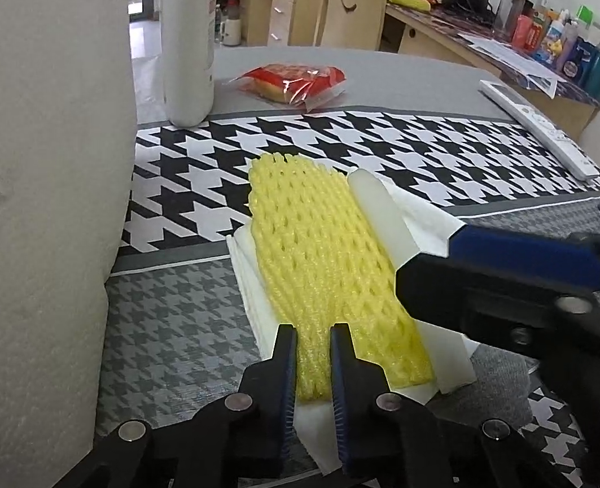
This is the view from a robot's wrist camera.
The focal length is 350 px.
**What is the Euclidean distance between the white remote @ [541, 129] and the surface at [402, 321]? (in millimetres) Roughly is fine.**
331

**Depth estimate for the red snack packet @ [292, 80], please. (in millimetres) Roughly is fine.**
254

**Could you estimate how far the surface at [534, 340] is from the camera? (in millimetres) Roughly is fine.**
59

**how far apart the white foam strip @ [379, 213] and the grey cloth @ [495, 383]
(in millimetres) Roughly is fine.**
89

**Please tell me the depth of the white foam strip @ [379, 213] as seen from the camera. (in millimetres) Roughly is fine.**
152

